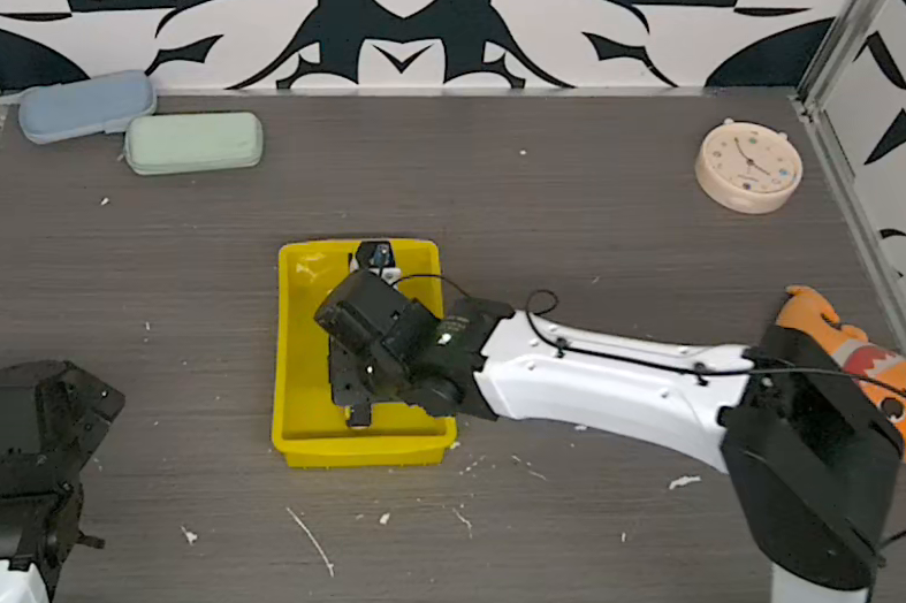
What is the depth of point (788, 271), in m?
1.10
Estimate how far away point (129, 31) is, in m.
1.19
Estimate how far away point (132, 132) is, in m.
1.15
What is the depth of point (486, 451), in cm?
90.7
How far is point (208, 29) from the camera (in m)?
1.20
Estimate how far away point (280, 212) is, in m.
1.11
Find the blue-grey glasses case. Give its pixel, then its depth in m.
(47, 113), 1.183 m
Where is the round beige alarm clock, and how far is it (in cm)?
(743, 167), 112.4 cm
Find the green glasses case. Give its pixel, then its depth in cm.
(210, 140), 114.5 cm
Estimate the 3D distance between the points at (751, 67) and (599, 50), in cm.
22.3
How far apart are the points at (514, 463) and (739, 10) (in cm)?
68.7
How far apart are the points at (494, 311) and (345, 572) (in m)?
0.36
